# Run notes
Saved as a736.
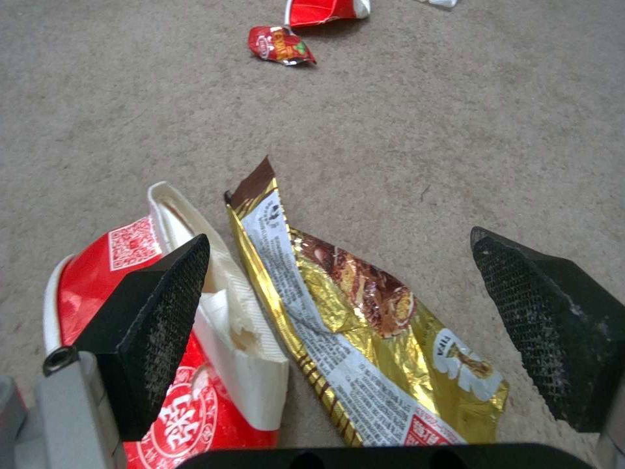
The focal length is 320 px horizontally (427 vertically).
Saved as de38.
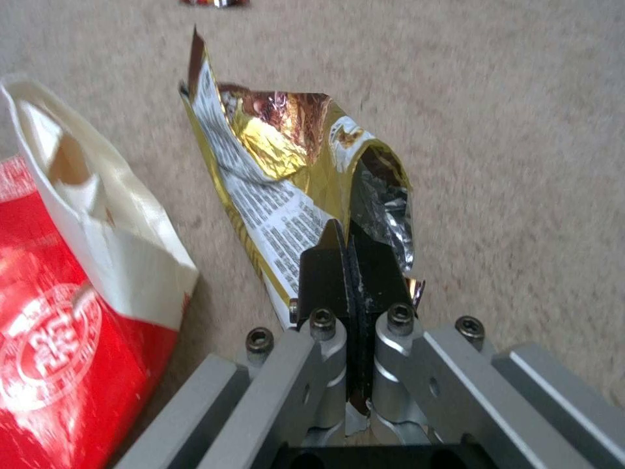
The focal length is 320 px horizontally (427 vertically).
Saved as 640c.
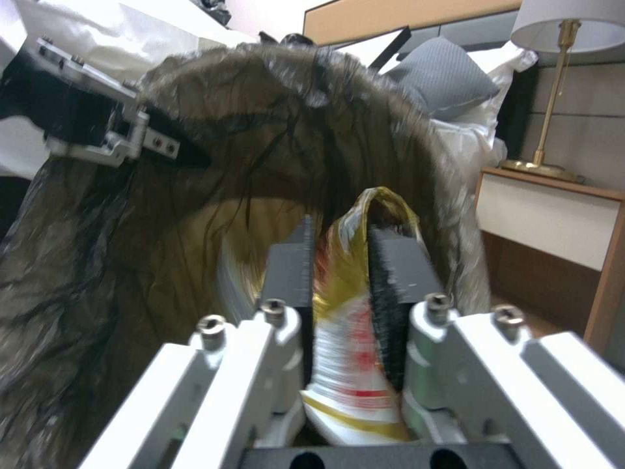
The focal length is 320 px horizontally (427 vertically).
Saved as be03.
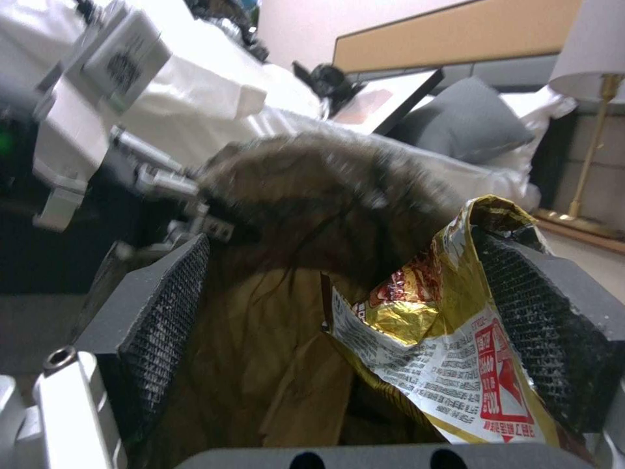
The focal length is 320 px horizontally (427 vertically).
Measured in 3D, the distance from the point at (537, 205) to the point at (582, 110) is 295 mm.
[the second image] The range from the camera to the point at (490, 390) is 66 mm.
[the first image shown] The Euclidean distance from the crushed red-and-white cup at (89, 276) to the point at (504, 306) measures 206 mm.
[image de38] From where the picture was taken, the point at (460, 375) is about 70 mm away.
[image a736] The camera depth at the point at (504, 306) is 105 mm.
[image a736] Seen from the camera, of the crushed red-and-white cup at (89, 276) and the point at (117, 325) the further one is the crushed red-and-white cup at (89, 276).
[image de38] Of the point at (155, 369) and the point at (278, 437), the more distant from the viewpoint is the point at (155, 369).
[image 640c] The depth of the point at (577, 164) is 1053 mm.
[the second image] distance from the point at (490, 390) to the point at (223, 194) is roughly 151 mm
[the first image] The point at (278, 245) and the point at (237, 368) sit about 78 mm from each other.
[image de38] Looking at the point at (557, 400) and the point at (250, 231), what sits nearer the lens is the point at (557, 400).
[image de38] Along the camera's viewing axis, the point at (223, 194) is 180 mm out.
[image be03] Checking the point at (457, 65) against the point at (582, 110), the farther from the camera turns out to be the point at (457, 65).
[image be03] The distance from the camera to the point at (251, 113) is 569 mm.
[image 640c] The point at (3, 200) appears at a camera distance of 456 mm.
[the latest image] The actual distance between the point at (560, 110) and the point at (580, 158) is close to 143 mm.
